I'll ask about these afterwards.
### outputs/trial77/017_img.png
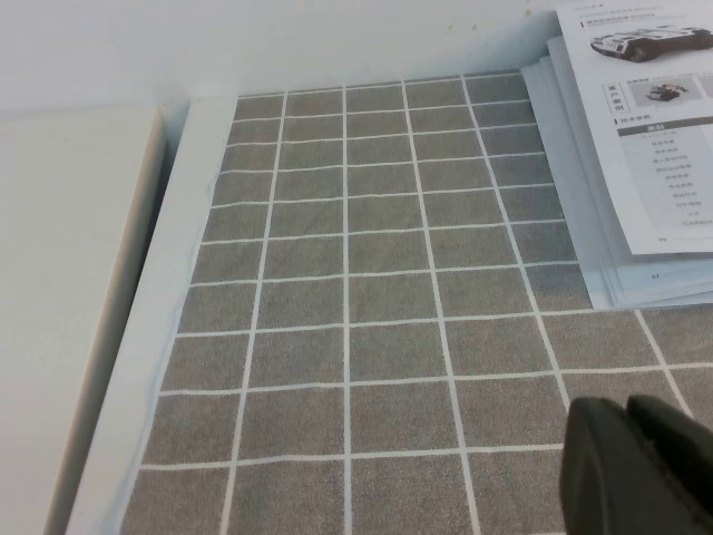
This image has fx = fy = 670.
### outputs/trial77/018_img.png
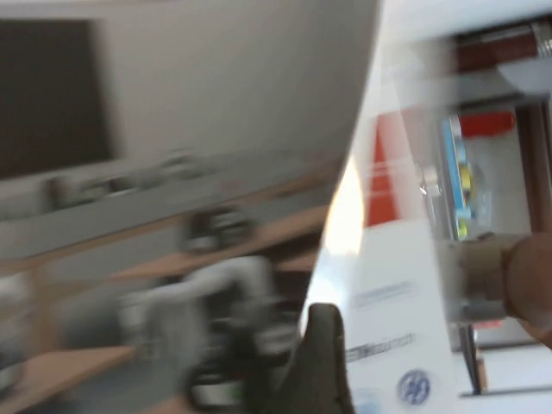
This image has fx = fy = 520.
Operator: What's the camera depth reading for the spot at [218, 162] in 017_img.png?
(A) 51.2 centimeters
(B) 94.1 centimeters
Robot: (A) 51.2 centimeters
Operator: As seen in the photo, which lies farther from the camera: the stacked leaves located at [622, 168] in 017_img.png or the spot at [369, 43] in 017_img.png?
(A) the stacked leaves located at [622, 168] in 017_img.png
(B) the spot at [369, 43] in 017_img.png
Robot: (B) the spot at [369, 43] in 017_img.png
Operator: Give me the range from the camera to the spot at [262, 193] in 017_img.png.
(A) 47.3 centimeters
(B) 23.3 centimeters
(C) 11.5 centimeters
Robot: (A) 47.3 centimeters
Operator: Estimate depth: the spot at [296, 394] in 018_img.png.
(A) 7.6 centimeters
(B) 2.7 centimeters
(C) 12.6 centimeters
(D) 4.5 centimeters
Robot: (A) 7.6 centimeters
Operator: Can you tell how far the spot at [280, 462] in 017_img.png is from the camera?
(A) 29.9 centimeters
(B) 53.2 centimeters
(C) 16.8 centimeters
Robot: (A) 29.9 centimeters
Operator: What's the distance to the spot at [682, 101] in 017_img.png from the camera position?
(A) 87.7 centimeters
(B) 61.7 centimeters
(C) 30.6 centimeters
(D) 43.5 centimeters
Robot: (D) 43.5 centimeters
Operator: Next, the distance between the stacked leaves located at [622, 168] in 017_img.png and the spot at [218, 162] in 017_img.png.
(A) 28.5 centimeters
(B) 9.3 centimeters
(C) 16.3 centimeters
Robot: (A) 28.5 centimeters
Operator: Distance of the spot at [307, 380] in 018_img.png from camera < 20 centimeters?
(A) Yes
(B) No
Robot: (A) Yes
